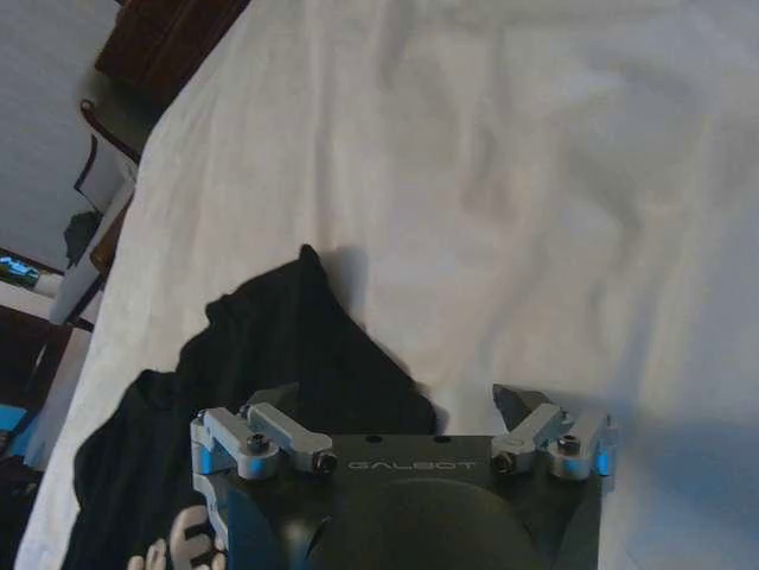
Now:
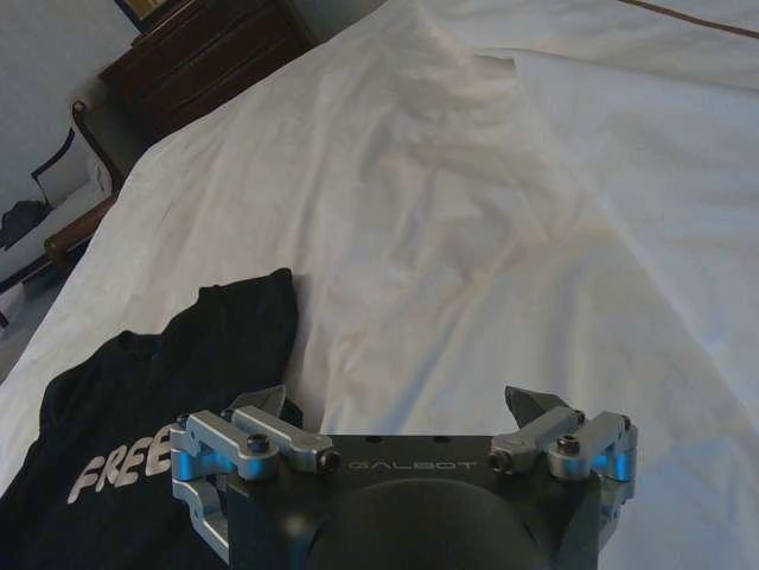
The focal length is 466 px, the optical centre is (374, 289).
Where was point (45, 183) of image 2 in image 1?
[88, 192]
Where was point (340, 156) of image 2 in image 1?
[348, 64]
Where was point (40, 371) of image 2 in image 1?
[82, 425]
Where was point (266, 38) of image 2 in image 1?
out of view
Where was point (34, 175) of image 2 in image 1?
[77, 186]
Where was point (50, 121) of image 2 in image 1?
[71, 129]
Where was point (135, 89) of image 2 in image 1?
[134, 69]
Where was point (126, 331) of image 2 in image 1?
[145, 371]
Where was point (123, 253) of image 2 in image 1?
[140, 261]
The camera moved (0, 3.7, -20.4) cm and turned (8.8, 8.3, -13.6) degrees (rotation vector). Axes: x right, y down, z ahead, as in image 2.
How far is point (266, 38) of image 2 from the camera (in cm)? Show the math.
In image 1: out of view, so can't triangulate
Depth ≈ 267.9 cm
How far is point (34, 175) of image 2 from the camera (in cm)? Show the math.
In image 1: (77, 186)
Lens distortion: small
Corrected for the turn = (77, 186) rotated by (-8.8, -8.3, 13.6) degrees = (13, 172)
Shift in x = 13 - 34 = -21 px
Pixels from centre = 13 - 374 = -361 px
Depth = (focal length × move right - pixels from centre × move ahead) / shift = (466 × 0 - (-361) × (-20.4)) / (-21) = (0 - 7364.4) / (-21) = -7364.4 / (-21) = 350.7 cm
